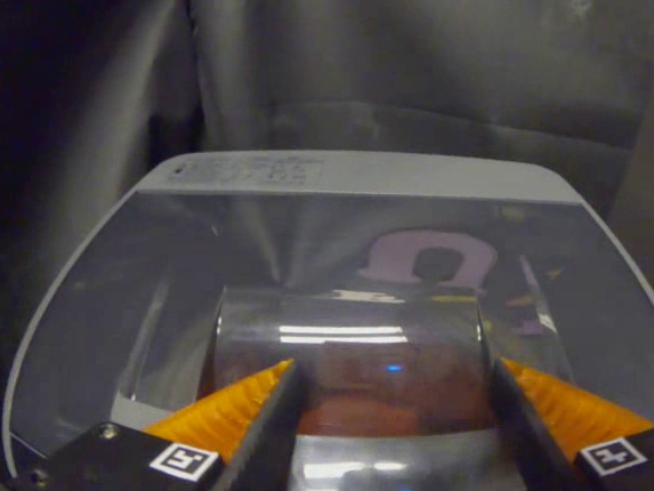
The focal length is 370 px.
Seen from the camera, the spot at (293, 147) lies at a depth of 361 millimetres.
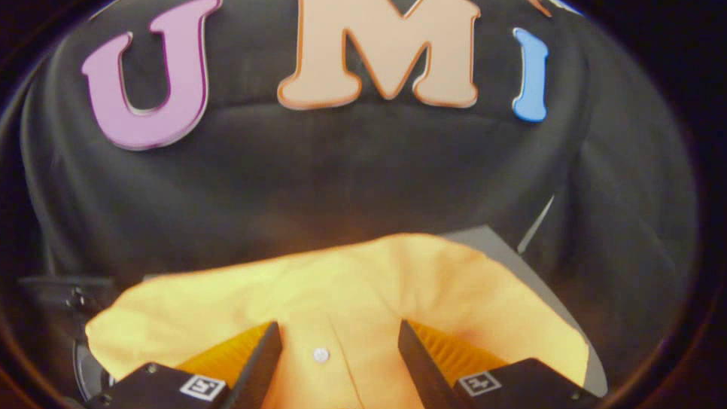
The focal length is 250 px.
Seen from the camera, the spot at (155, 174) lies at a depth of 315 millimetres.
